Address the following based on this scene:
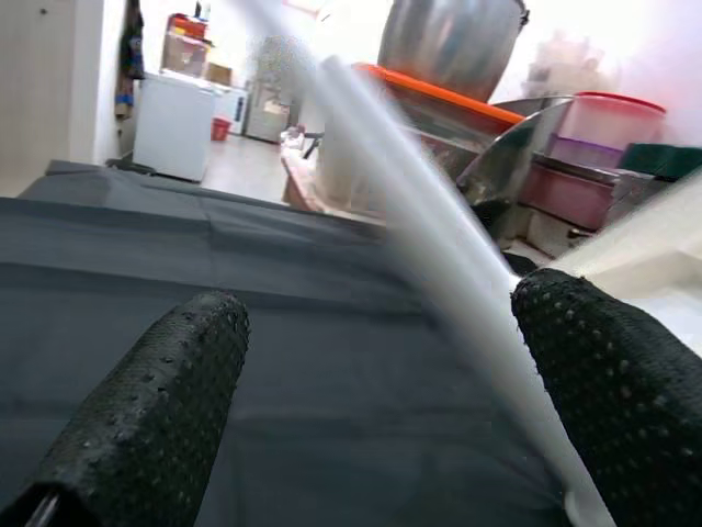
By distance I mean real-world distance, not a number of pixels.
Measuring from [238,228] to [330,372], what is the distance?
1.099ft

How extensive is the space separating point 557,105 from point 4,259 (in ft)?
3.551

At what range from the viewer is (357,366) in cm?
38.5

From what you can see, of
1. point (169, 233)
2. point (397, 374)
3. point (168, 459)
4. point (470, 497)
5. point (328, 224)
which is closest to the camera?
point (168, 459)

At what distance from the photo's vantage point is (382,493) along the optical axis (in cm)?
26.1

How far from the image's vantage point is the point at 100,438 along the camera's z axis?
55 millimetres

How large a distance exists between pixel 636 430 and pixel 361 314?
16.54 inches

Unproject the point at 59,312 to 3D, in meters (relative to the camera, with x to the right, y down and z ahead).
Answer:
(-0.228, 0.038, 0.344)

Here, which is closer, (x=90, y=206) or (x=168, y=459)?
(x=168, y=459)

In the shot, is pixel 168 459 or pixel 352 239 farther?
pixel 352 239

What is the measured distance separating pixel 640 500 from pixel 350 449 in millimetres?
245

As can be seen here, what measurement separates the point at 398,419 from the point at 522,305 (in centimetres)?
25.7

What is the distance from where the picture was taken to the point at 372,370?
0.384 meters

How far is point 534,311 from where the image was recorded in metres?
0.092

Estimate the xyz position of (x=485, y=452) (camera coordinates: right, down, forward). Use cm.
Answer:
(9.4, 13.7, 32.2)

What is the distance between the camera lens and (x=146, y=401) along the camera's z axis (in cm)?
6.1

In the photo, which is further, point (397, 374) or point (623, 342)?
point (397, 374)

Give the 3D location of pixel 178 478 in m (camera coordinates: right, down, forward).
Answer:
(-0.025, 0.031, 0.064)

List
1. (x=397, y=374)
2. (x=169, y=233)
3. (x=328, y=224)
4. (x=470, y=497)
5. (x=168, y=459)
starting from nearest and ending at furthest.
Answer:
1. (x=168, y=459)
2. (x=470, y=497)
3. (x=397, y=374)
4. (x=169, y=233)
5. (x=328, y=224)

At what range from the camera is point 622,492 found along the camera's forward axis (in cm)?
6.7

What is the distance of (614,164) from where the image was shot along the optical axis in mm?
996

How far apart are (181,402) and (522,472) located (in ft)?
1.025

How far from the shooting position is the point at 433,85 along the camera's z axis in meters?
0.933
